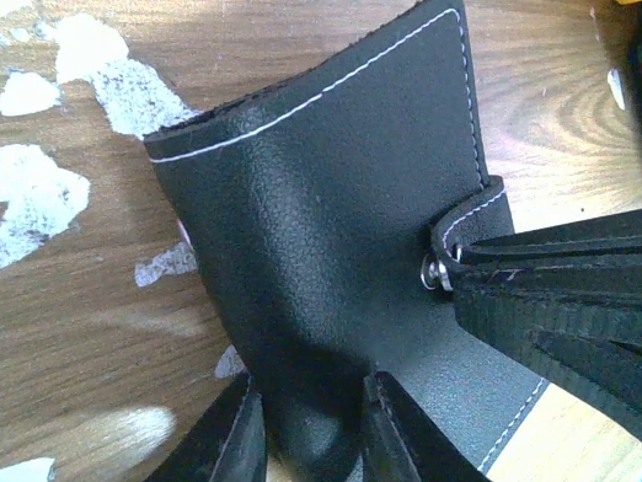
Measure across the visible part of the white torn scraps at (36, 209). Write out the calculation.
Actual size ≈ 1.5 cm
Edges: (36, 249), (38, 146)
Size in pixels = √((38 - 36)² + (249 - 146)²) = 103 px
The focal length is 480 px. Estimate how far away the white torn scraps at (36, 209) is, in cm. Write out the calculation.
Distance = focal length × actual size / size in pixels = 480 × 1.5 / 103 = 7.0 cm
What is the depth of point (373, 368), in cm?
9.4
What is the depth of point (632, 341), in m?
0.072
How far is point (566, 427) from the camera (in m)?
0.198
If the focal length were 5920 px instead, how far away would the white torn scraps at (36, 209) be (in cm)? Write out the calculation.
Distance = focal length × actual size / size in pixels = 5920 × 1.5 / 103 = 86.2 cm
